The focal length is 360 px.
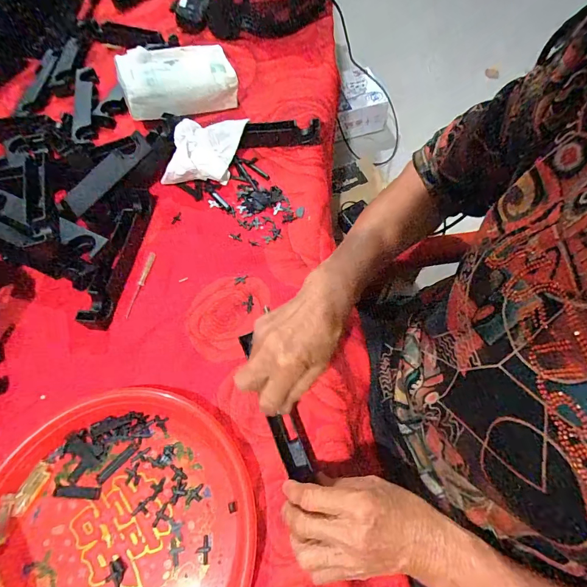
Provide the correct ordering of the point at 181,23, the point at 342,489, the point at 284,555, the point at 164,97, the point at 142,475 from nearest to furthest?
the point at 342,489, the point at 284,555, the point at 142,475, the point at 164,97, the point at 181,23

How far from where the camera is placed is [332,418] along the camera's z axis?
37.9 centimetres

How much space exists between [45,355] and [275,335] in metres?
0.297

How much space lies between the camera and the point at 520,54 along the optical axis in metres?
1.417

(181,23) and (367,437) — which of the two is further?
(181,23)

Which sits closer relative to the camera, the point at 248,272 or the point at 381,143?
the point at 248,272

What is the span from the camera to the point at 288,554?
31.9 cm

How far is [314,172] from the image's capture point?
542 millimetres

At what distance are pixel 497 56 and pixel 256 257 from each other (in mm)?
1479

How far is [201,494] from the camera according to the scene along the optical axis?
13.49 inches

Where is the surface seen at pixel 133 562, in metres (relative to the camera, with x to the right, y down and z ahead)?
(-0.140, 0.236, 0.318)

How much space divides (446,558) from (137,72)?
2.196ft

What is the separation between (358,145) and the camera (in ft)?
4.329

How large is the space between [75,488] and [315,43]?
2.528 feet

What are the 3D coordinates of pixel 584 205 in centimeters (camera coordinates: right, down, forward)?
(16.1, -4.9, 20.2)

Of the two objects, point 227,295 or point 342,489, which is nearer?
point 342,489

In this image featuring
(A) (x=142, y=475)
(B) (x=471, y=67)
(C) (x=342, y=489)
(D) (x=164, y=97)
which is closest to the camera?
(C) (x=342, y=489)

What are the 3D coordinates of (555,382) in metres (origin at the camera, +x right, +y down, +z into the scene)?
(0.146, 0.049, 0.203)

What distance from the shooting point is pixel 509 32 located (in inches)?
52.48

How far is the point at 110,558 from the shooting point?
0.320 m

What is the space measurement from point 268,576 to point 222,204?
0.425 m

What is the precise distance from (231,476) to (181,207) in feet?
1.153

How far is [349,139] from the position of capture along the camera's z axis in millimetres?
1280
